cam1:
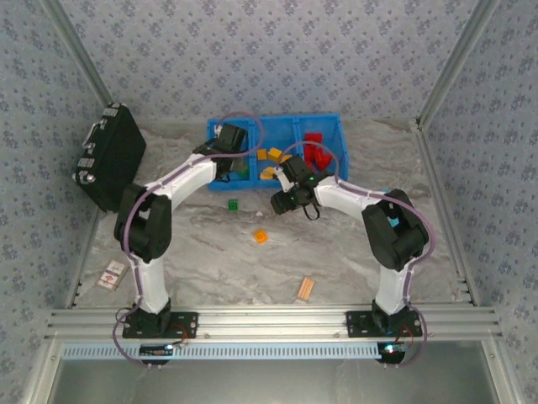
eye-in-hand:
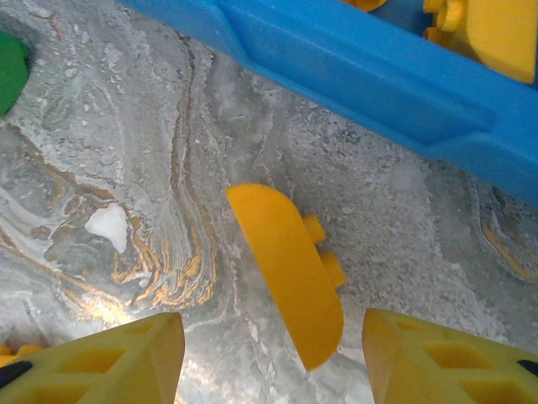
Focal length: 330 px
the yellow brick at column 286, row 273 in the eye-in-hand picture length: 56 mm
